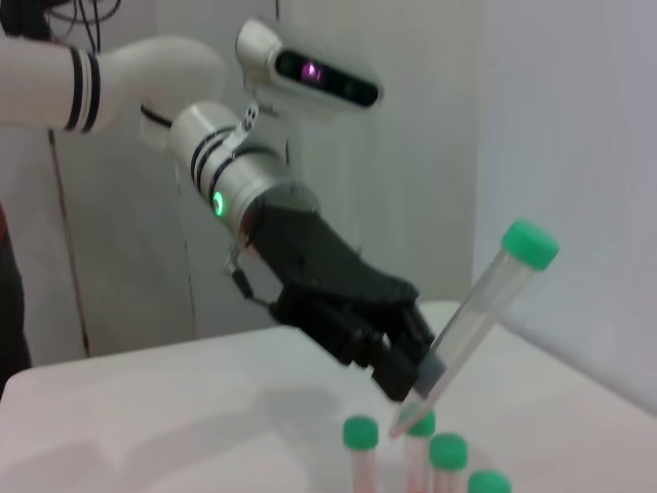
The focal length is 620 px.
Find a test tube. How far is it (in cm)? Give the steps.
Pixel: (448, 447)
Endpoints: (431, 463), (466, 463)
Apparent span = 466 - 431 = 35 px
Actual span ≈ 1.9 cm
Depth = focal length * actual span / apparent span = 620 * 1.9 / 35 = 33.7 cm
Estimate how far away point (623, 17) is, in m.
0.60
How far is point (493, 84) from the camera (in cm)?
80.6
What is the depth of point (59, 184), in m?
1.99
